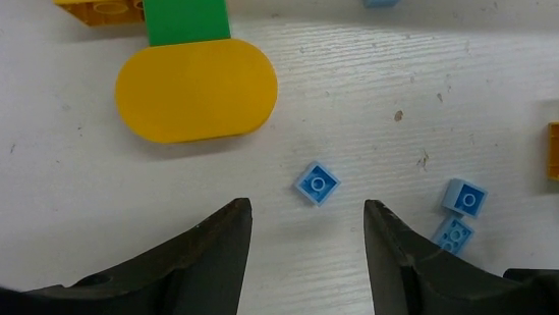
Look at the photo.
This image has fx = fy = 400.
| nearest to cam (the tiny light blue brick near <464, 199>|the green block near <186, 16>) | green block |
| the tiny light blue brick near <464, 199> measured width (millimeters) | 19 |
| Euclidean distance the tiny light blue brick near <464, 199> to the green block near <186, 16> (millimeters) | 152 |
